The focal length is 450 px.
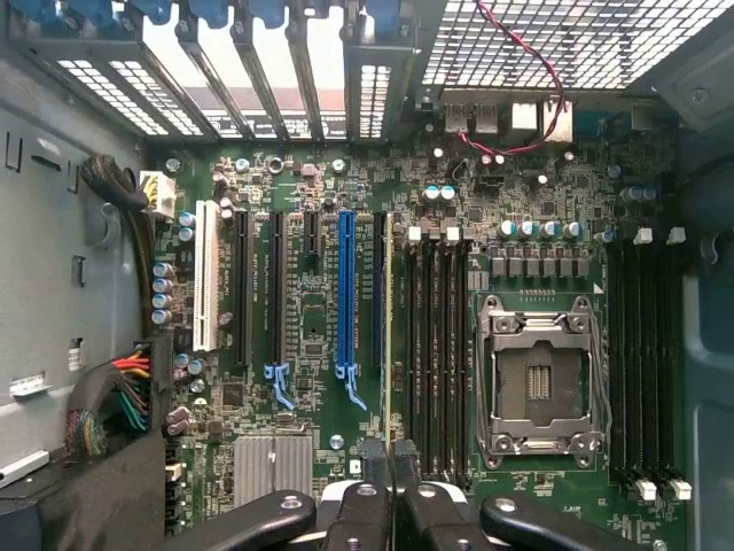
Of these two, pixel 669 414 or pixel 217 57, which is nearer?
pixel 217 57

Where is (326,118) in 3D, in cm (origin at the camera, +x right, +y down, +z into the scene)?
(-2.2, -8.8, 24.6)

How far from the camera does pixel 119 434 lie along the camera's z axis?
0.776ft

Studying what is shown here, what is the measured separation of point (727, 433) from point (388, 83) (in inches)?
10.16

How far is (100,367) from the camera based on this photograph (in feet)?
0.694

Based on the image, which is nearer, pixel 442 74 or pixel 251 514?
pixel 251 514

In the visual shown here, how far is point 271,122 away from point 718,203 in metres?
0.252

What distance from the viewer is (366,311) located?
0.272 meters

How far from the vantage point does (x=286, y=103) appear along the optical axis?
0.739ft

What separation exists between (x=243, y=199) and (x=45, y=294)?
0.385ft

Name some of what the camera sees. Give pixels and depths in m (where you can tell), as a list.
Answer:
- ram (390, 333)
- open processor socket (540, 386): 0.271 m

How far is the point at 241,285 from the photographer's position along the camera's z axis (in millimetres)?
262

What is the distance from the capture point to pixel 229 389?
0.266m

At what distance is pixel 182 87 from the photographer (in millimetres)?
205

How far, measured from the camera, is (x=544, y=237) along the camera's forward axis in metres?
0.273

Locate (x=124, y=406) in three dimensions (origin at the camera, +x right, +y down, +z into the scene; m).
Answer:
(-0.123, 0.064, 0.229)

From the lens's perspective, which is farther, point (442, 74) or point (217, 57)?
point (442, 74)

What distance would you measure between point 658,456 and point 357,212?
23.4cm
